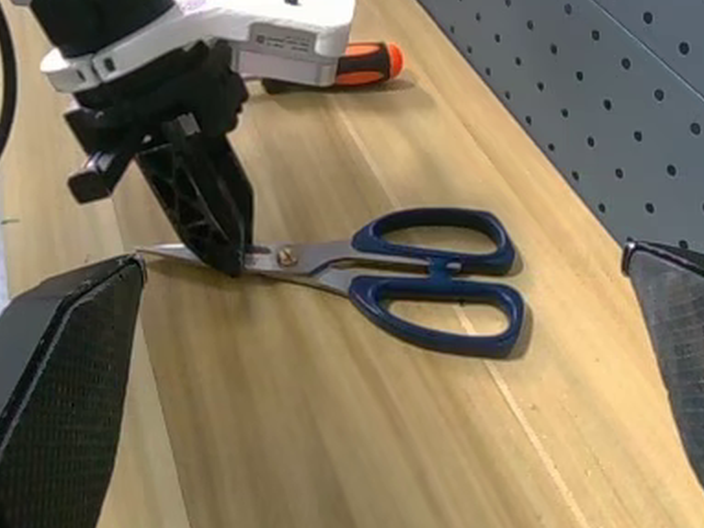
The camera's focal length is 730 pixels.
(1) Is the spot at pixel 8,459 in front of the spot at pixel 418,258, as seen from the camera? Write 1 for yes and 0 for no.
Solution: 1
(2) Which is the closer of the two, the spot at pixel 118,124 or the spot at pixel 363,65?
Solution: spot at pixel 118,124
(3) I'd like to know the distance between the spot at pixel 541,505 and the spot at pixel 394,392. Give it in mm. Roughly is fine.
Solution: 72
(4) Find the distance between the spot at pixel 394,392 and the camera. Give it in mm. Roughly is fine.
Solution: 319
(5) Please give distance of the spot at pixel 118,124 from the spot at pixel 528,416. Give it in mm. Roughly is fine.
Solution: 213
